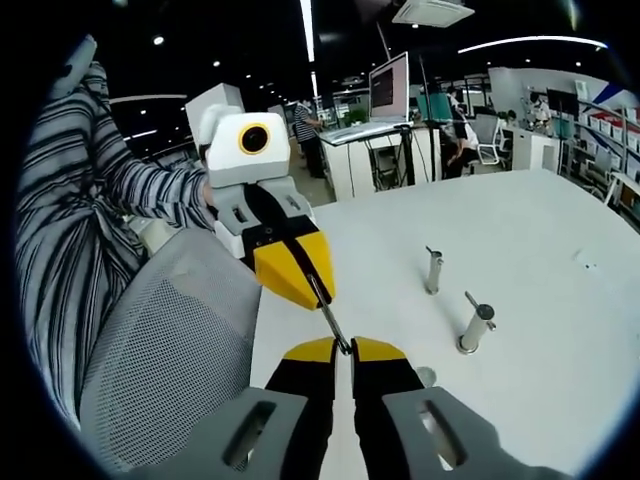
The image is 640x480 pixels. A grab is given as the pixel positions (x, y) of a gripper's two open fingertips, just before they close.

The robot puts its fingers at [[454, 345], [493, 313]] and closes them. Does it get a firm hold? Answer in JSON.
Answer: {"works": true}

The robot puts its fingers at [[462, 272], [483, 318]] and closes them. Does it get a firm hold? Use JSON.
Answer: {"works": false, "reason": "finger_hits_object"}

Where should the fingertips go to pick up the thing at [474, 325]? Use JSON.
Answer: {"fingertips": [[451, 328], [497, 324]]}

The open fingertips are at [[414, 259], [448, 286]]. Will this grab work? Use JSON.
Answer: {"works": true}

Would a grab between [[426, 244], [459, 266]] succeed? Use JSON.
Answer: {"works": false, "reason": "misses"}

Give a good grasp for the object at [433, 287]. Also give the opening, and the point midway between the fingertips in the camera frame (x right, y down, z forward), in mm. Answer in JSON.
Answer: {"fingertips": [[423, 285], [446, 264]], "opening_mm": 51, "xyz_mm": [127, 36, 239]}

